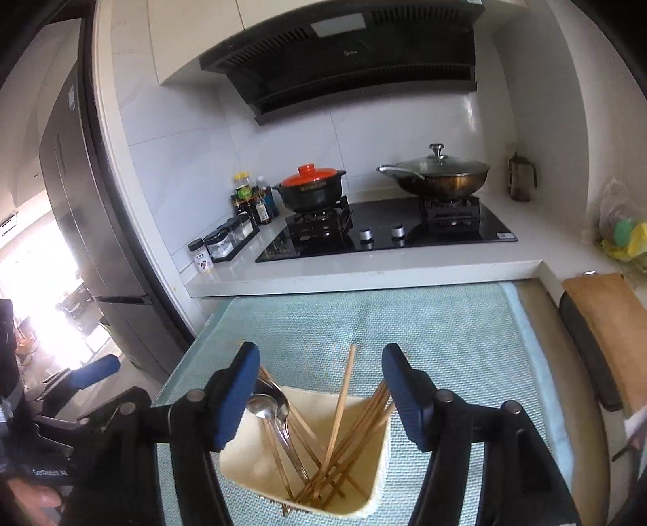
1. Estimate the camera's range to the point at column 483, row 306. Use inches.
17.1
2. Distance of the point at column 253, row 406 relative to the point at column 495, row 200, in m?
0.985
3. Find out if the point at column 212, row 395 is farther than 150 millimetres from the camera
no
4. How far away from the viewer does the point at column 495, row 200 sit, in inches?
28.8
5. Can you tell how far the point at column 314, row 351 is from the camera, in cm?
46.5
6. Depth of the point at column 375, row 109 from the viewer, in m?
0.794
